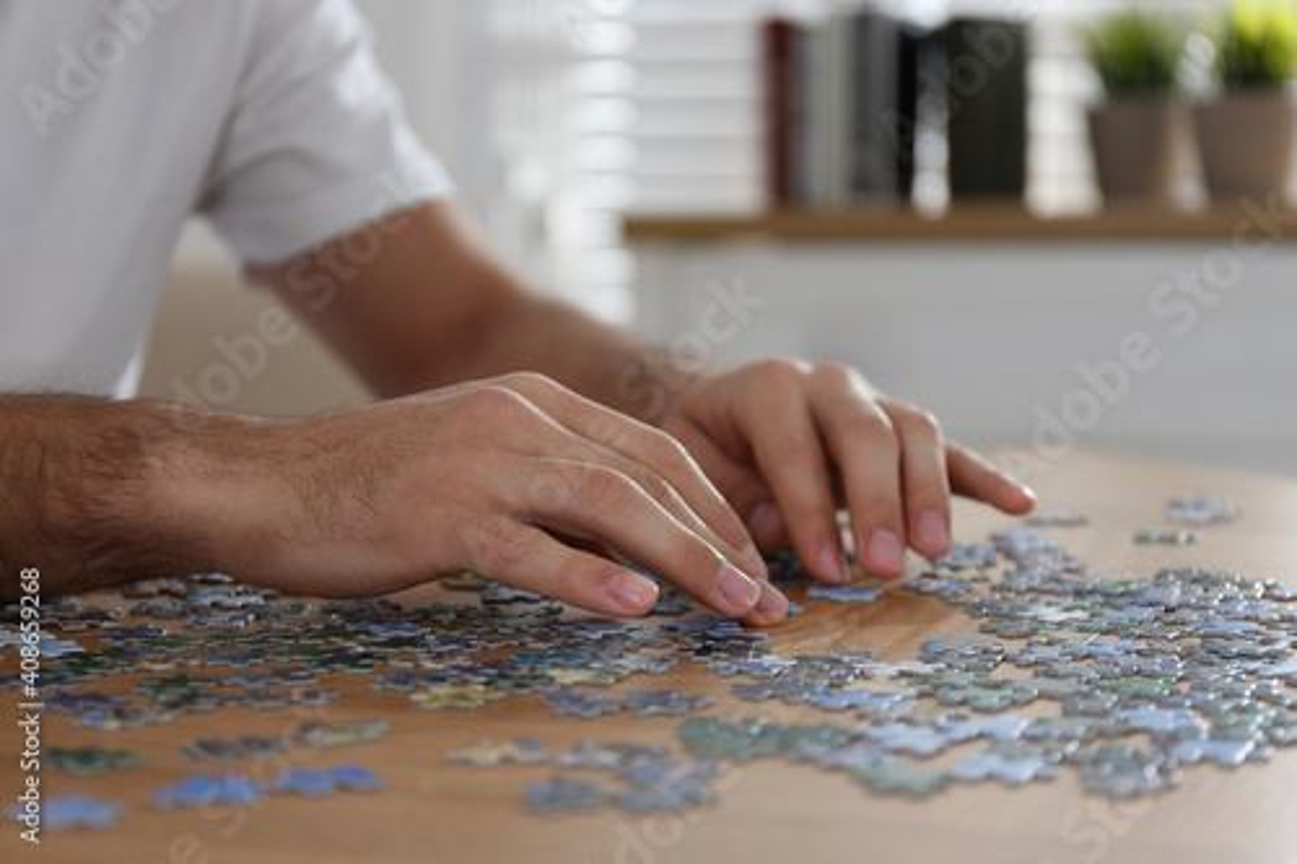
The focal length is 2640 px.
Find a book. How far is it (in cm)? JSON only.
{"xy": [872, 110], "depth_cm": 307.1}
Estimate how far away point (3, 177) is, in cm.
198.1
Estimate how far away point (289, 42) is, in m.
2.193
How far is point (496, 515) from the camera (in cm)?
146.8
